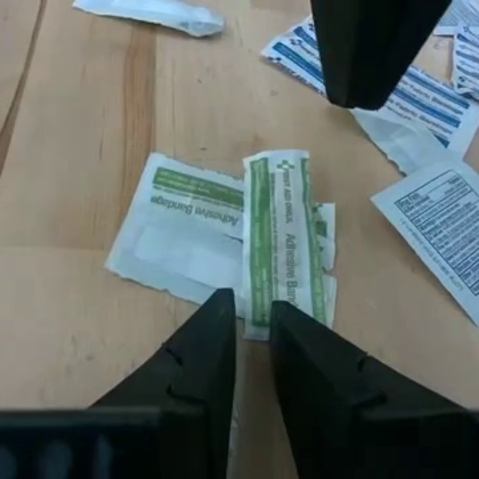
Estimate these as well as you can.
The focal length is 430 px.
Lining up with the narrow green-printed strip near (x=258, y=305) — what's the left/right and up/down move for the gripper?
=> Getting the TCP in line with the narrow green-printed strip near (x=258, y=305) takes 0.1 inches right and 0.1 inches up.
